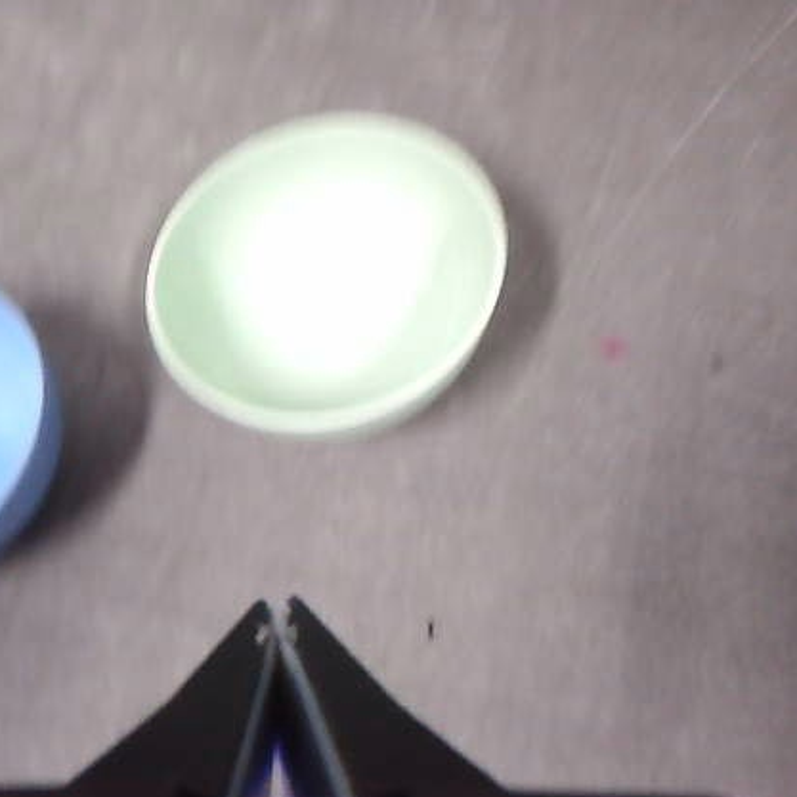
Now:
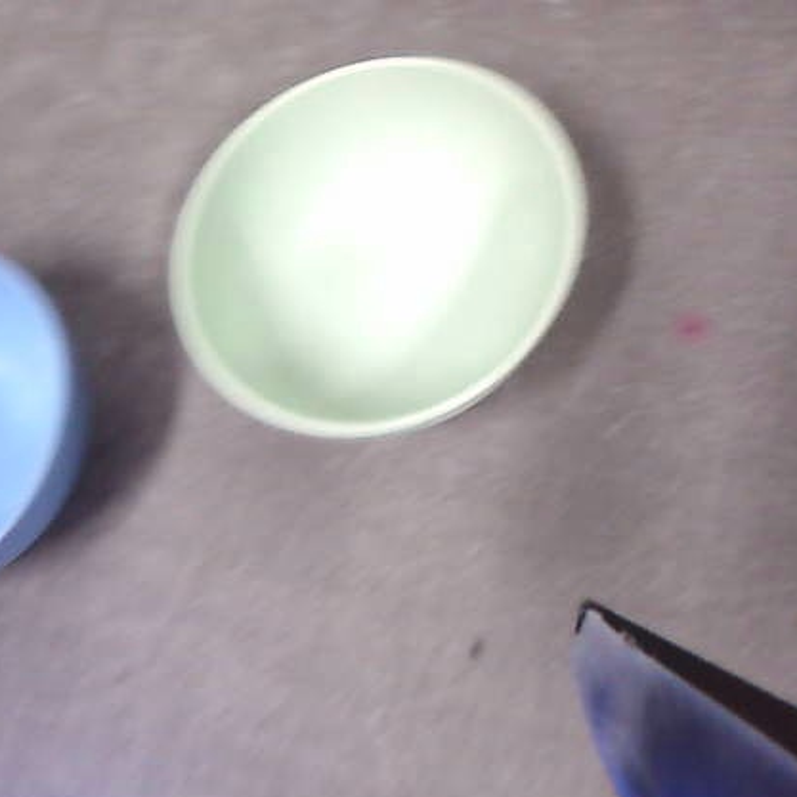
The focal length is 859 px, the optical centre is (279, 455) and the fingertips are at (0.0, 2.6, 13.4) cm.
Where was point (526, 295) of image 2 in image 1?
[462, 316]
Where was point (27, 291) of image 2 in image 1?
[8, 316]
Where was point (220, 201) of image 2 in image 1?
[189, 238]
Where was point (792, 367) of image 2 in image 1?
[702, 380]
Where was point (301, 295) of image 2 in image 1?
[263, 322]
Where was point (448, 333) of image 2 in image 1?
[396, 352]
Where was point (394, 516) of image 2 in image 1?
[353, 514]
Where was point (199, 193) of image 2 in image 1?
[171, 229]
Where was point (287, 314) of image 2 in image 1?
[252, 339]
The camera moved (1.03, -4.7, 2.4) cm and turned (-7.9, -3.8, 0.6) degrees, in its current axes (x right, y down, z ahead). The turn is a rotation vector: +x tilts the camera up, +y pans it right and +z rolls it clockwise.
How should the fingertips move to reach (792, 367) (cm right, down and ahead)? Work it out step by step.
Match in image 1: (702, 380)
Lens distortion: small
Without the rotation = (702, 380) rotated by (7.9, 3.8, -0.6) degrees = (785, 248)
Parallax in y = 248 − 367 = -119 px
Pixels from centre = 248 − 455 = -207 px
Depth = (focal length × move down − pixels from centre × move ahead) ÷ parallax = (859 × (-4.7) − (-207) × 2.4) ÷ (-119) = (-4037.3 − (-496.8)) ÷ (-119) = -3540.5 ÷ (-119) = 29.8 cm
Right of the camera = (x − centre x) × depth ÷ focal length = (792 − 279) × 29.8 ÷ 859 = 17.8 cm
Down from the camera = (y − centre y) × depth ÷ focal length = (367 − 455) × 29.8 ÷ 859 = -3.1 cm
Offset = (right, down, depth) − fingertips = (17.8, -3.1, 29.8) − (0.0, 2.6, 13.4) = (17.8, -5.7, 16.4) cm
If I closed now, would that point be between the fingertips? no
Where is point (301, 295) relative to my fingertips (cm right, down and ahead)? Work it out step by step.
Match in image 1: (263, 322)
Lens distortion: small
Without the rotation = (263, 322) rotated by (7.9, 3.8, -0.6) degrees = (318, 197)
Parallax in y = 197 − 295 = -98 px
Pixels from centre = 197 − 455 = -258 px
Depth = (focal length × move down − pixels from centre × move ahead) ÷ parallax = (859 × (-4.7) − (-258) × 2.4) ÷ (-98) = (-4037.3 − (-619.2)) ÷ (-98) = -3418.1 ÷ (-98) = 34.9 cm
Right of the camera = (x − centre x) × depth ÷ focal length = (301 − 279) × 34.9 ÷ 859 = 0.9 cm
Down from the camera = (y − centre y) × depth ÷ focal length = (295 − 455) × 34.9 ÷ 859 = -6.5 cm
Offset = (right, down, depth) − fingertips = (0.9, -6.5, 34.9) − (0.0, 2.6, 13.4) = (0.9, -9.1, 21.5) cm
If I closed now, would that point be between the fingertips? no
